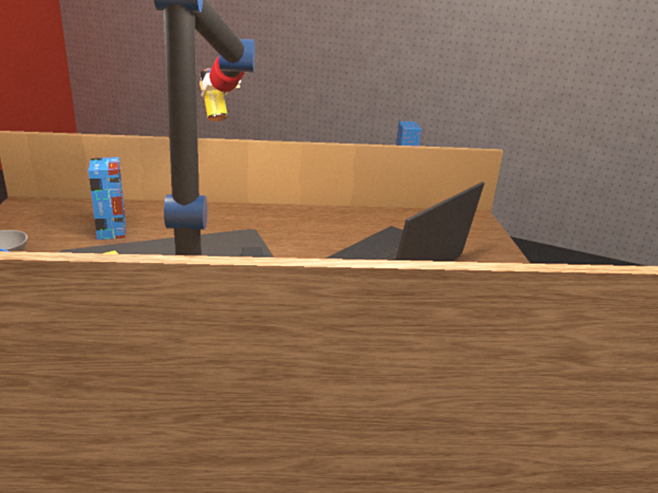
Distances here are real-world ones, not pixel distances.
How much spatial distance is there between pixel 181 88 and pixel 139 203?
0.702 m

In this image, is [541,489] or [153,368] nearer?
[153,368]

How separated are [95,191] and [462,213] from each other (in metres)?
0.889

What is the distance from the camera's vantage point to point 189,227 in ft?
3.959

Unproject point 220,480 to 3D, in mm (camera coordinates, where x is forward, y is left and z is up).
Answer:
(872, 160, -346)

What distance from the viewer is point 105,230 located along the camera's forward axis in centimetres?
149.9

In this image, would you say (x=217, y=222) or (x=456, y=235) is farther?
(x=217, y=222)

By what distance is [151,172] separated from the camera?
1.729m

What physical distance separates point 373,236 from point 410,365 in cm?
81.4

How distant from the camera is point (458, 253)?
1.523m

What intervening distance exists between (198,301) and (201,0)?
2.076 feet

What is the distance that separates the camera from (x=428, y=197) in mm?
1823

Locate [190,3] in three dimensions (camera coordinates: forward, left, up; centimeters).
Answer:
(105.1, 24.5, 43.0)

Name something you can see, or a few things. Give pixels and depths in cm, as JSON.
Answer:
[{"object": "box", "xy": [107, 197], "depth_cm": 146.3}, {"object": "bowl", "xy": [2, 241], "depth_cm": 143.6}]

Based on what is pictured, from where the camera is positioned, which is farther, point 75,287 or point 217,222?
point 217,222

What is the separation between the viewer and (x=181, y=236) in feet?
3.991

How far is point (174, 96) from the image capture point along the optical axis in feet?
3.641

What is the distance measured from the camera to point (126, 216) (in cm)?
163.7
